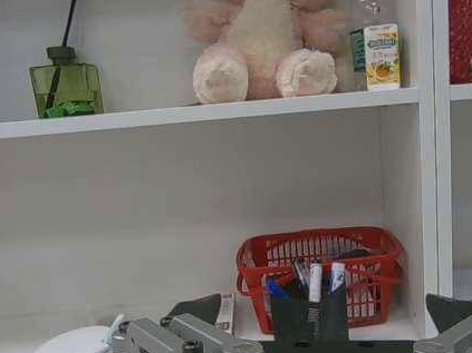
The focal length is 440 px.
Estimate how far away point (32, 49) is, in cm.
72.5
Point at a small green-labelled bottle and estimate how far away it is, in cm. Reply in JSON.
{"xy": [66, 85], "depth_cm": 69.8}
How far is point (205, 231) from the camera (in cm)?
79.5
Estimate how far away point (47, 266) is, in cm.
79.9
